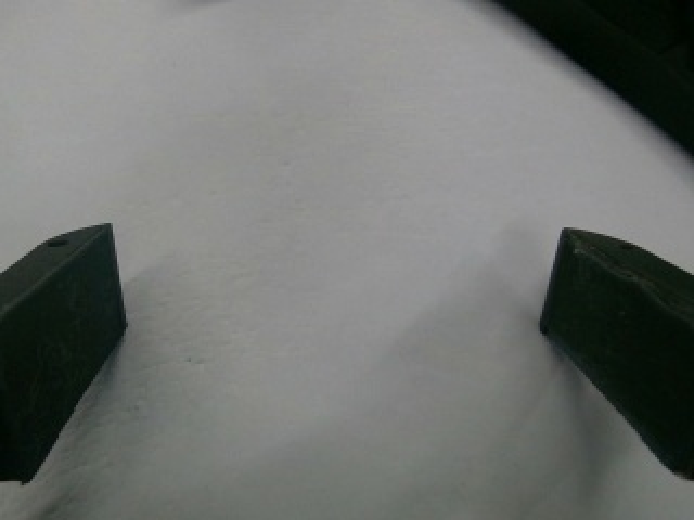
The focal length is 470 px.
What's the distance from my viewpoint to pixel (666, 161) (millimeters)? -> 130
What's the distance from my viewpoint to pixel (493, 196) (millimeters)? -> 119
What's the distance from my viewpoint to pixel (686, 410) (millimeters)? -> 67
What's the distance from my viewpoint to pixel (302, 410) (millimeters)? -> 92
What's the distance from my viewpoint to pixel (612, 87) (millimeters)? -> 142
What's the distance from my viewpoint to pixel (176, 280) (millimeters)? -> 101
